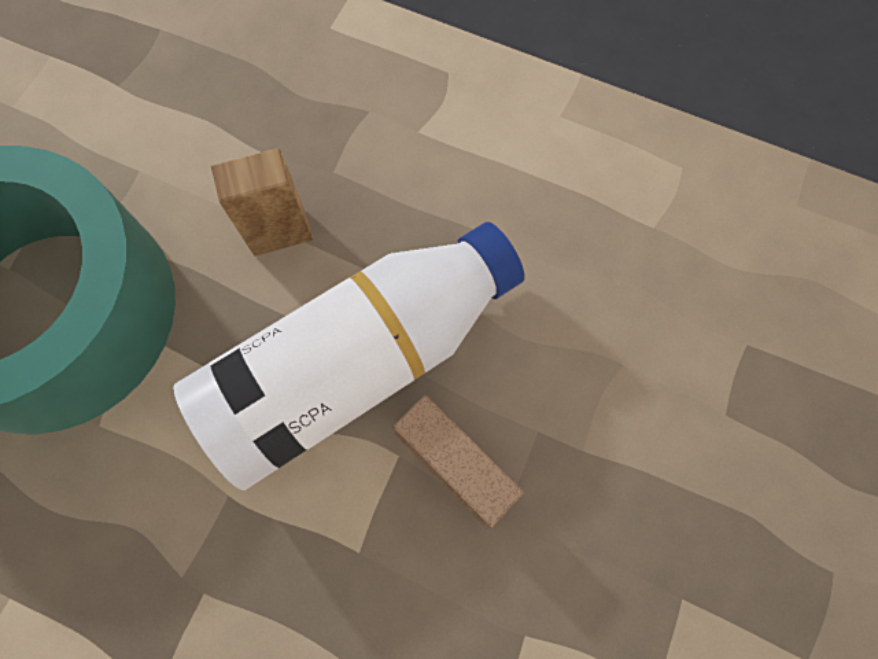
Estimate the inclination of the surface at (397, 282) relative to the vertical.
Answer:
78°.
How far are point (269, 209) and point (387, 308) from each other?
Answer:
7.0 cm.
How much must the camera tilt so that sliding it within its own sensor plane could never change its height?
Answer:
18°.
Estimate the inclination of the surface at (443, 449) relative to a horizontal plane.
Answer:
0°.
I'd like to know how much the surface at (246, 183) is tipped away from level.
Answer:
0°.
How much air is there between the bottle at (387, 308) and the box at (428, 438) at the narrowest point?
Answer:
0.8 cm.
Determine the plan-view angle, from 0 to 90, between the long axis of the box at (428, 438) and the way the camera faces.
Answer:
45°.
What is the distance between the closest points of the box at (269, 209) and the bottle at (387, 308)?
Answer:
3.8 cm.
